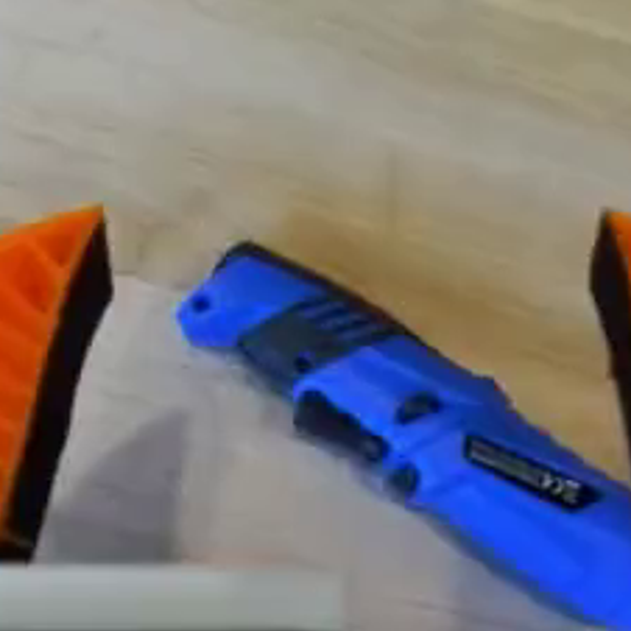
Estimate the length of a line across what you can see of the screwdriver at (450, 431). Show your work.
Actual size ≈ 5.2 cm
Edge pixels: (403, 499), (487, 381)
Size in pixels = sqrt((487 - 403)^2 + (499 - 381)^2) = 145 px
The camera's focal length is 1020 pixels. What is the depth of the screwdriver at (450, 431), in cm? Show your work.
Depth = focal length * actual size / size in pixels = 1020 * 5.2 / 145 = 36.6 cm
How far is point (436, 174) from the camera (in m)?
0.45
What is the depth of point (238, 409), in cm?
38.5
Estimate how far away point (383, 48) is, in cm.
47.5
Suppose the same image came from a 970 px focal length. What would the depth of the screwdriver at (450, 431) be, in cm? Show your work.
Depth = focal length * actual size / size in pixels = 970 * 5.2 / 145 = 34.8 cm
